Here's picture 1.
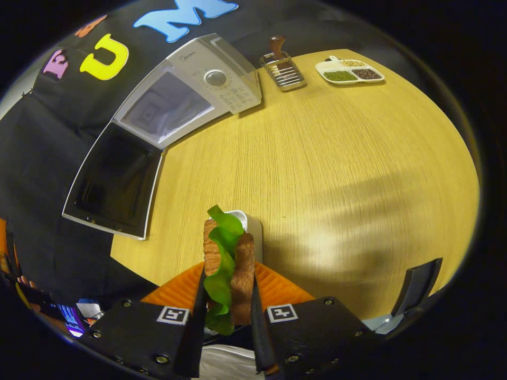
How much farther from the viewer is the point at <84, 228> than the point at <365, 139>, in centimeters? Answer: Approximately 50.8 cm.
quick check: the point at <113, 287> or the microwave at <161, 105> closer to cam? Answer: The microwave at <161, 105>.
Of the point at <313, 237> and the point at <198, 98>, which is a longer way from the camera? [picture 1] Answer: The point at <198, 98>.
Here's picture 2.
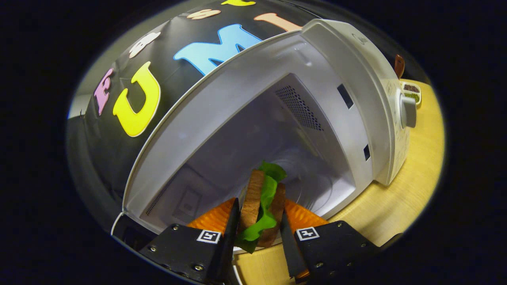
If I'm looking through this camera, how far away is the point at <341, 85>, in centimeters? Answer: Approximately 6.8 cm.
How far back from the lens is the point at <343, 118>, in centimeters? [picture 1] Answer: Approximately 23.4 cm.
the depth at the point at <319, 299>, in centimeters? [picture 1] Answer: Approximately 6.7 cm.
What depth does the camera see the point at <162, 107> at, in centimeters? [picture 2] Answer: Approximately 36.6 cm.
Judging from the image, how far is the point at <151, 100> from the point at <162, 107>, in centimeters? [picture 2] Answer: Approximately 7.4 cm.
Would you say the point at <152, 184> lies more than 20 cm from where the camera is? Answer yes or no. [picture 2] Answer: No.
